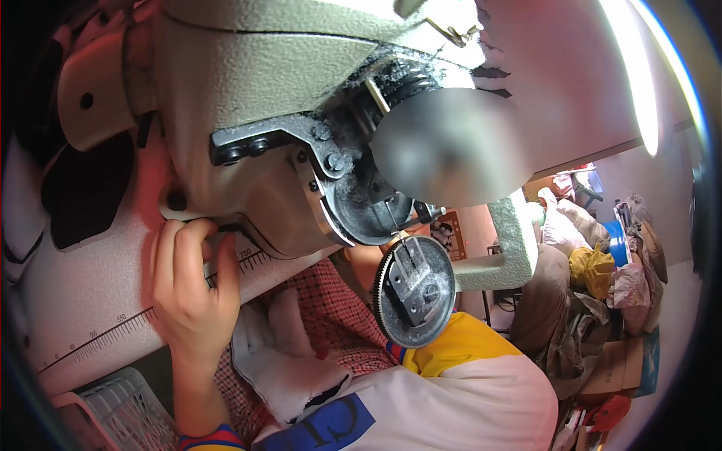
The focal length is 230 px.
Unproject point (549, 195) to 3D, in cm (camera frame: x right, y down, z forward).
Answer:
(189.8, -25.2, 168.9)

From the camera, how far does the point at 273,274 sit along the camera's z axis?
0.211 metres

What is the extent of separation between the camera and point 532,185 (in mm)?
1916

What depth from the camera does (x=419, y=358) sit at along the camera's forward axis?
0.269m

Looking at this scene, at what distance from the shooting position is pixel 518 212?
3.62 inches

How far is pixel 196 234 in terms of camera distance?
0.385 feet

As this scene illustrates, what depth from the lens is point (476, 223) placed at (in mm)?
1748

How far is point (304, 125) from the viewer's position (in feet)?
0.242

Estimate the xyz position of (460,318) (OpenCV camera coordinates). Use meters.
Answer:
(0.142, 0.135, 0.274)

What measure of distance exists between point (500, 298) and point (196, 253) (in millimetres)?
2299

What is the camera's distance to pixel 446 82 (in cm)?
8.7

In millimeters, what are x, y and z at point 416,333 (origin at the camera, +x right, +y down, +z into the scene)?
(31, 59, 107)

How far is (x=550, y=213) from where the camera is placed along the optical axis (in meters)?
1.534
